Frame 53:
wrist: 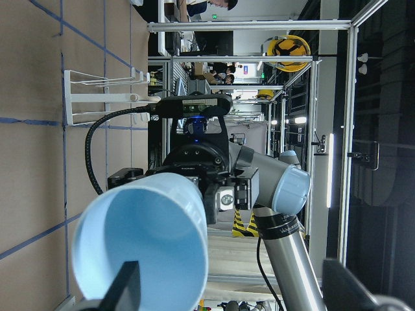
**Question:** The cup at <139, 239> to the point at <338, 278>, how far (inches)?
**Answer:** about 5.5 inches

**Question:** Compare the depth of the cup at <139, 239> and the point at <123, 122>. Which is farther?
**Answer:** the point at <123, 122>

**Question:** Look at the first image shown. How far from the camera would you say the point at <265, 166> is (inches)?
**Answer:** about 17.1 inches

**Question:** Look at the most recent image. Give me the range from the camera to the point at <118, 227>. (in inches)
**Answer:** about 8.1 inches

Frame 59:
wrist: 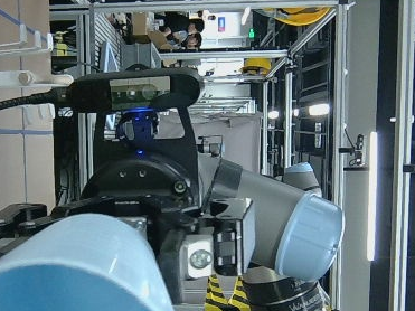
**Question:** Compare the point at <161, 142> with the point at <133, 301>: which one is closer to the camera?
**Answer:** the point at <133, 301>

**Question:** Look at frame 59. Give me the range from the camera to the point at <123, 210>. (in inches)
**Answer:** about 10.9 inches

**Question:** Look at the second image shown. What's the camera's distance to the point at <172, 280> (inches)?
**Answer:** about 7.9 inches

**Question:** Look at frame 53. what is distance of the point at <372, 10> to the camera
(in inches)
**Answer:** about 44.6 inches

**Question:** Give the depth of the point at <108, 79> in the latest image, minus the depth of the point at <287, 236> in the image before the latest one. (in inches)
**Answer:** -9.4 inches

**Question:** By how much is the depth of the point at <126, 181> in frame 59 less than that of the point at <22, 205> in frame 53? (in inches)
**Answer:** 11.1 inches

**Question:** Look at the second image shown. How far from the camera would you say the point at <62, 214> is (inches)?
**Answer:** about 10.1 inches

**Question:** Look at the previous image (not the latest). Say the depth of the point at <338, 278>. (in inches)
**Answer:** about 4.9 inches

